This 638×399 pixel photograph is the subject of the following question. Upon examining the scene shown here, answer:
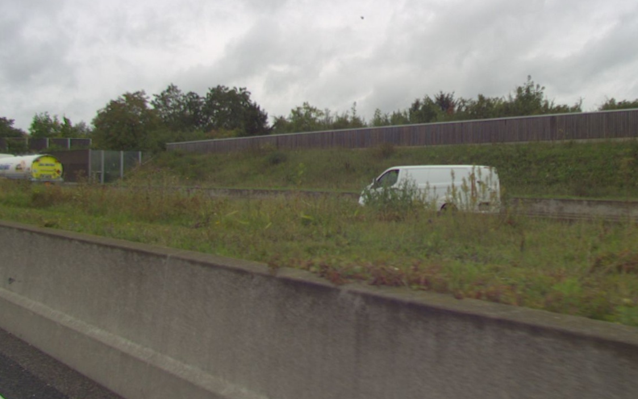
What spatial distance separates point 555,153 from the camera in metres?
28.9

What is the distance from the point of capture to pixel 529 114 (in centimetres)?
3374

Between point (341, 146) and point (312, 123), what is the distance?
8.38 metres

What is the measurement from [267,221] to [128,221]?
1936 mm

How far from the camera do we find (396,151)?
38145mm

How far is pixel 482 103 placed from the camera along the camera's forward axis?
3666cm

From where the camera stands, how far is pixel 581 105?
31914 millimetres

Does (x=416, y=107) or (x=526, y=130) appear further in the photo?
(x=416, y=107)

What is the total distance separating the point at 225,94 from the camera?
260 feet

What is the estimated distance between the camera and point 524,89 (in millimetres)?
34985

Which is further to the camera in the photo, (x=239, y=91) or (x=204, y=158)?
(x=239, y=91)

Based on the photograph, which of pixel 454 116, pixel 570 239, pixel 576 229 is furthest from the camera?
pixel 454 116

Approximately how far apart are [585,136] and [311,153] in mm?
21305

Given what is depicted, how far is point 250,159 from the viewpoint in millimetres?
50090

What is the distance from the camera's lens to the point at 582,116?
29.7 m

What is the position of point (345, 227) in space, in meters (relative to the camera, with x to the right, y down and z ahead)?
(0.31, 0.31, 6.54)

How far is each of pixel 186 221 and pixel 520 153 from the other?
26.6 metres

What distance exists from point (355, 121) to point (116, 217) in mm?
37203

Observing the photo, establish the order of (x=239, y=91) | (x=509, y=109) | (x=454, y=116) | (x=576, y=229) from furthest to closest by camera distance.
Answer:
(x=239, y=91), (x=454, y=116), (x=509, y=109), (x=576, y=229)

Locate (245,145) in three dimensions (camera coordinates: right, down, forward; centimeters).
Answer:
(-681, -492, 5348)

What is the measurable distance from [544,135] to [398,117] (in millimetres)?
14634

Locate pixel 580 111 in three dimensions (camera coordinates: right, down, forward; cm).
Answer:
(1487, -487, 3081)

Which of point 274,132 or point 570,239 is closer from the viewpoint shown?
point 570,239
